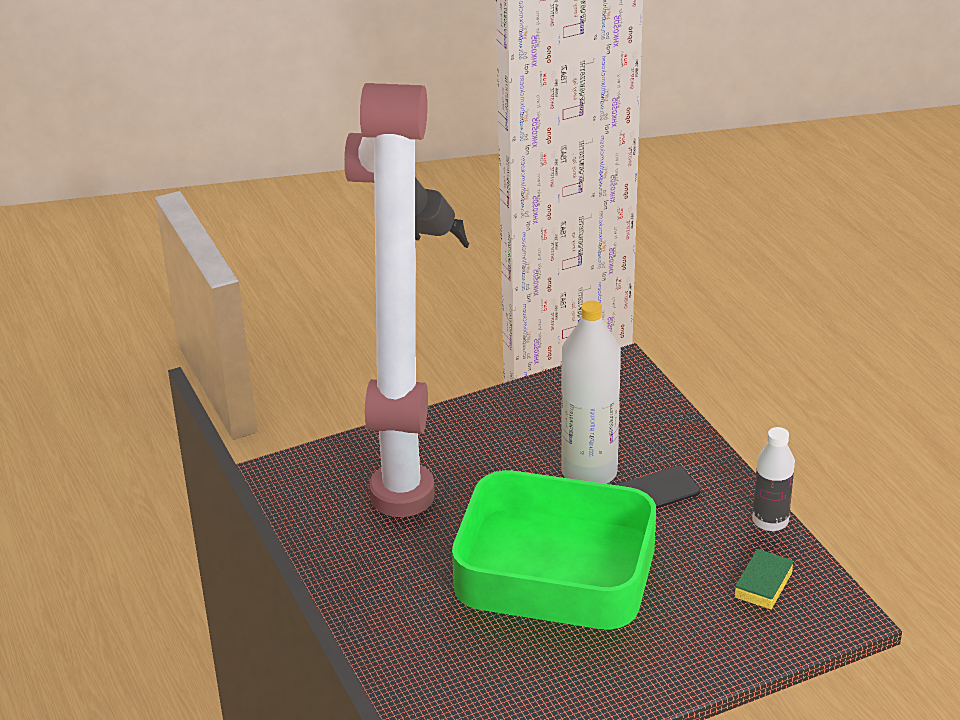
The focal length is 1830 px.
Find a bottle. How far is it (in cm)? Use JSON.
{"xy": [590, 399], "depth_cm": 273.9}
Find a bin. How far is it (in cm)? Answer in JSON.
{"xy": [555, 549], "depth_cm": 272.5}
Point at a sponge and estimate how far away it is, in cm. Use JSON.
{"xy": [764, 579], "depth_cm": 263.0}
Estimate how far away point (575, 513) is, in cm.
277.2
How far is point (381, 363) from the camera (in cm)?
267.8
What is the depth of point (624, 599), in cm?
256.7
